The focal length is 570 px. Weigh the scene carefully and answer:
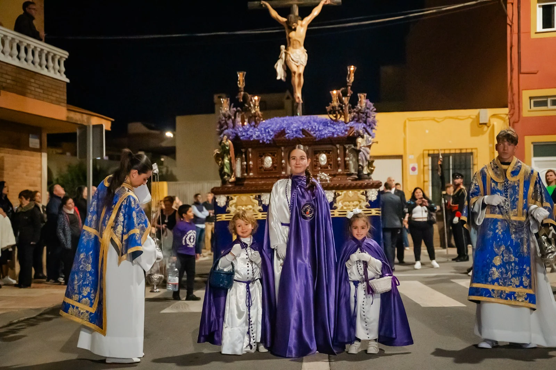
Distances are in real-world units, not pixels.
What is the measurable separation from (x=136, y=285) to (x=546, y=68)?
51.1 ft

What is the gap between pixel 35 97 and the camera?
1283 cm

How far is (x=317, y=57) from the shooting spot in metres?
20.6

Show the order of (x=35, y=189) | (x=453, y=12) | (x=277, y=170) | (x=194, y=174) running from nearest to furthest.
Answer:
(x=277, y=170) → (x=35, y=189) → (x=453, y=12) → (x=194, y=174)

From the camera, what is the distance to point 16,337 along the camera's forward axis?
627cm

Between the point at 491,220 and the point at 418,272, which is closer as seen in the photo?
the point at 491,220

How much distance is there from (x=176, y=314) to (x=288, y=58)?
590 centimetres

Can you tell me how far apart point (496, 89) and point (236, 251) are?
16028 millimetres

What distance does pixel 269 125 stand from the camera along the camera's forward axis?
1012 centimetres

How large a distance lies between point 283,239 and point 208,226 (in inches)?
470

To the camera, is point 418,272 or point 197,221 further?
point 197,221

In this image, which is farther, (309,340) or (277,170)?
(277,170)

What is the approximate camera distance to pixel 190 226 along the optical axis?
28.2ft

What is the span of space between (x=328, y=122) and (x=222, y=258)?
5.24 meters

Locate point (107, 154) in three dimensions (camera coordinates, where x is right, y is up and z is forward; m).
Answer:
(-8.15, 1.47, 27.08)

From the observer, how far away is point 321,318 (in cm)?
518

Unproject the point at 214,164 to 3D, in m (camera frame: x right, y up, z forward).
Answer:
(-2.99, 0.99, 26.72)

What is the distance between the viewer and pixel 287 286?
5.17 m

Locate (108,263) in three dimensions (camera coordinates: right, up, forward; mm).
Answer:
(-1472, -683, 4918)

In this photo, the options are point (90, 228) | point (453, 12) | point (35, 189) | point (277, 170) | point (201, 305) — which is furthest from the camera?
point (453, 12)

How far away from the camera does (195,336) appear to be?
20.0ft

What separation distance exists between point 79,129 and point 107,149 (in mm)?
19210

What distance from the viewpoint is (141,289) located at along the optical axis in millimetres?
4980
